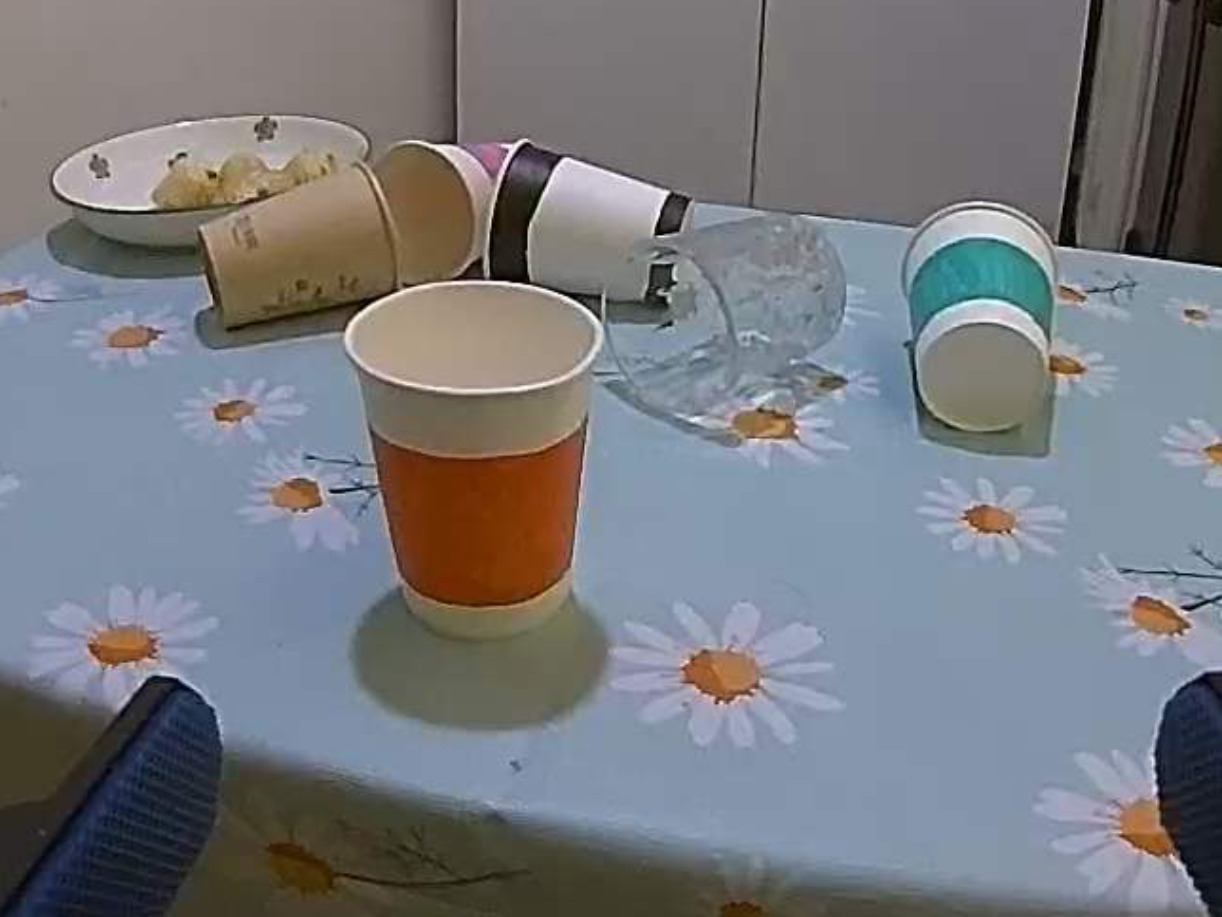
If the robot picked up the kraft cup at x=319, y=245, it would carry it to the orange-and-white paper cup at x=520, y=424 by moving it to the right in the frame.
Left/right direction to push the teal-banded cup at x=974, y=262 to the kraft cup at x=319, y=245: left.
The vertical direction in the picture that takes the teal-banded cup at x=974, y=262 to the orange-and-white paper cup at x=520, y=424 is down.
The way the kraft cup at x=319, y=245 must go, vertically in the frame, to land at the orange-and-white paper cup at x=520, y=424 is down.
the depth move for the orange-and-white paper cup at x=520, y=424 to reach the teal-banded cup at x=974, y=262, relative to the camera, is farther
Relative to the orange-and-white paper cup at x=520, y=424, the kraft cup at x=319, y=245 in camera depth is farther.
